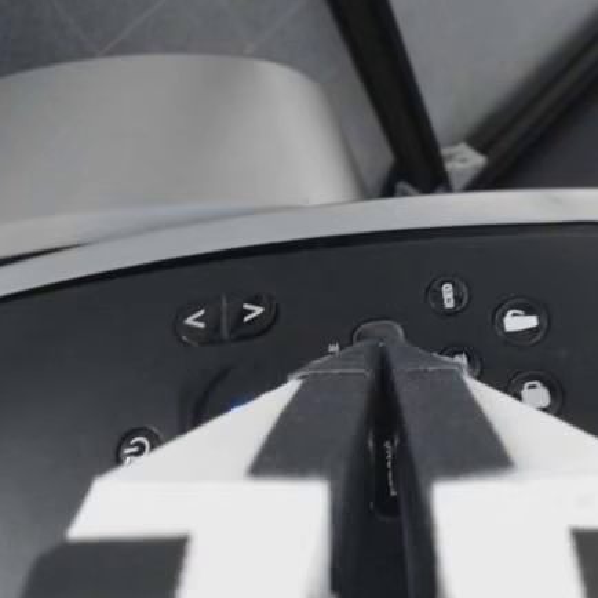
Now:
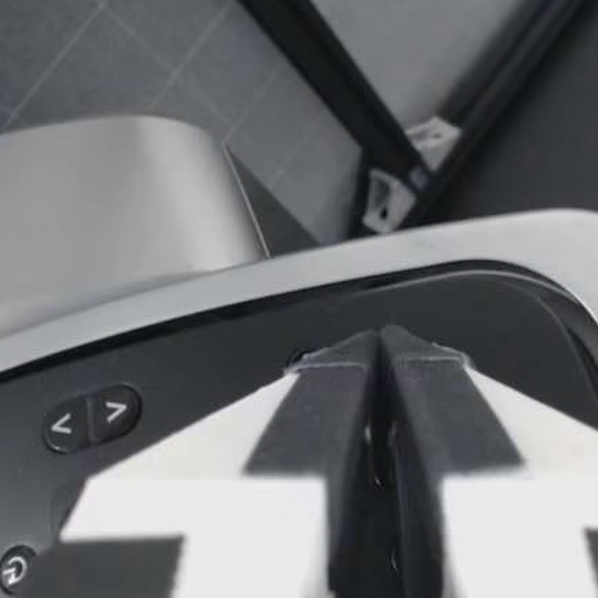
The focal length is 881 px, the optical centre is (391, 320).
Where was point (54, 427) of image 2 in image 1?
[187, 321]
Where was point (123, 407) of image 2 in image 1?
[260, 309]
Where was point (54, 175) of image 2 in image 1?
[180, 100]
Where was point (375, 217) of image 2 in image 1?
hidden
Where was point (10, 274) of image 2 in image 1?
[133, 182]
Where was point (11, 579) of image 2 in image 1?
[130, 458]
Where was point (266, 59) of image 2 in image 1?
[331, 53]
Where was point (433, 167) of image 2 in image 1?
[457, 187]
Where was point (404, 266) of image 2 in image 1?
[541, 219]
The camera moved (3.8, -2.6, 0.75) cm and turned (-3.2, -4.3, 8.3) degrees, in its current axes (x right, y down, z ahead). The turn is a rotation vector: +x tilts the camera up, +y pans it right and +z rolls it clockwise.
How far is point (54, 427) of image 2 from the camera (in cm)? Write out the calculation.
Match in image 1: (187, 321)
Lens distortion: small
Corrected for the turn = (187, 321) rotated by (3.2, 4.3, -8.3) degrees = (254, 297)
Disparity in x = 254 - 54 = 200 px
Pixels from centre = 254 - 391 = -137 px
Depth = (focal length * move right - pixels from centre * move ahead) / disparity = (881 * 3.8 - (-137) * 0.75) / 200 = (3347.8 - (-102.75)) / 200 = 3450.55 / 200 = 17.3 cm
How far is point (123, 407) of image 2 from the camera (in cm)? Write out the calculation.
Match in image 1: (260, 309)
Lens distortion: small
Corrected for the turn = (260, 309) rotated by (3.2, 4.3, -8.3) degrees = (323, 274)
Disparity in x = 323 - 123 = 200 px
Pixels from centre = 323 - 391 = -68 px
Depth = (focal length * move right - pixels from centre * move ahead) / disparity = (881 * 3.8 - (-68) * 0.75) / 200 = (3347.8 - (-51)) / 200 = 3398.8 / 200 = 17.0 cm
